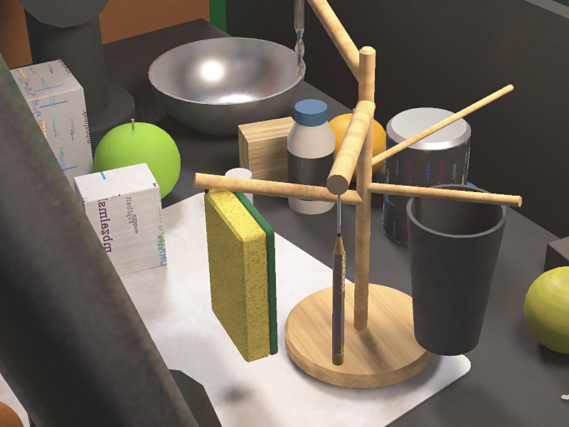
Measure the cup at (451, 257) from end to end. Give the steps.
Real span ~ 11.4 cm
Opposite edges: (442, 355), (457, 201)
Apparent span = sqrt((457 - 442)**2 + (355 - 201)**2) = 155 px
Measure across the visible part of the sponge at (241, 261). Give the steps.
Real span ~ 12.3 cm
Opposite edges: (237, 192), (249, 361)
Apparent span = sqrt((249 - 237)**2 + (361 - 192)**2) = 169 px
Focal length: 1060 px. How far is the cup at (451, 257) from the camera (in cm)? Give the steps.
Distance from the camera = focal length * real span / apparent span = 1060 * 11.4 / 155 = 78.0 cm
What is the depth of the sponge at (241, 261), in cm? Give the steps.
Distance from the camera = focal length * real span / apparent span = 1060 * 12.3 / 169 = 77.1 cm
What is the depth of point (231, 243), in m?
0.733
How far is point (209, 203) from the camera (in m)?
0.760
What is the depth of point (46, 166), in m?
0.427
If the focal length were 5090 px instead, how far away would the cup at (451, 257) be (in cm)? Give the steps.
Distance from the camera = focal length * real span / apparent span = 5090 * 11.4 / 155 = 374.4 cm
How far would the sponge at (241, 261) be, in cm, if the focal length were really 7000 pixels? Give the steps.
Distance from the camera = focal length * real span / apparent span = 7000 * 12.3 / 169 = 509.5 cm
